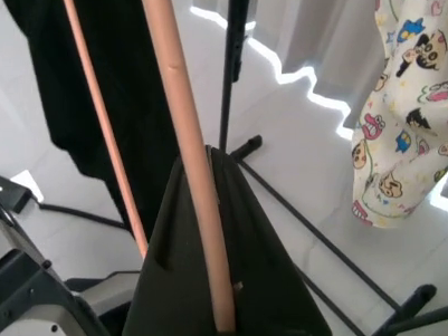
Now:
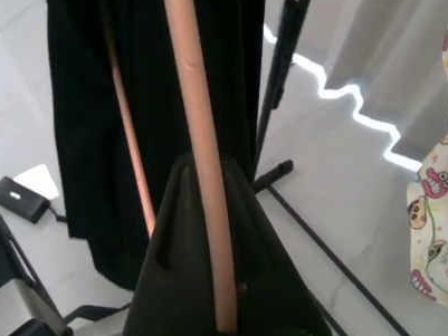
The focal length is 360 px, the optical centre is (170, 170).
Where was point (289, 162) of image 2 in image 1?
[258, 137]
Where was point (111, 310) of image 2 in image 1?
[97, 281]
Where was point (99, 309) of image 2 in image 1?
[87, 281]
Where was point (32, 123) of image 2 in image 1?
[9, 119]
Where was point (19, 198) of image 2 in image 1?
[1, 190]
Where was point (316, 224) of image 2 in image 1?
[286, 193]
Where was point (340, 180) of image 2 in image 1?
[305, 150]
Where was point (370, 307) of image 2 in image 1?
[340, 263]
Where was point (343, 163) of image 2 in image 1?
[308, 134]
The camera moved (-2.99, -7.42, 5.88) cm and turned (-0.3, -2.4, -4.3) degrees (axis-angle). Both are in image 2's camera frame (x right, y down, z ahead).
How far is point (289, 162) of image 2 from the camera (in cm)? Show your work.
Same point in image 1: (258, 137)
Lens distortion: small
Corrected for the turn = (258, 137) rotated by (0.3, 2.4, 4.3) degrees = (277, 142)
Parallax in y = 142 - 162 = -20 px
Pixels from centre = 142 - 170 = -28 px
Depth = (focal length * move down - pixels from centre * move ahead) / parallax = (360 * (-7.42) - (-28) * 5.88) / (-20) = (-2671.2 - (-164.64)) / (-20) = -2506.56 / (-20) = 125.3 cm
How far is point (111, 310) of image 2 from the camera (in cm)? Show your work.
Same point in image 1: (97, 281)
Lens distortion: small
Corrected for the turn = (97, 281) rotated by (0.3, 2.4, 4.3) degrees = (105, 273)
Parallax in y = 273 - 310 = -37 px
Pixels from centre = 273 - 170 = 103 px
Depth = (focal length * move down - pixels from centre * move ahead) / parallax = (360 * (-7.42) - 103 * 5.88) / (-37) = (-2671.2 - 605.64) / (-37) = -3276.84 / (-37) = 88.6 cm
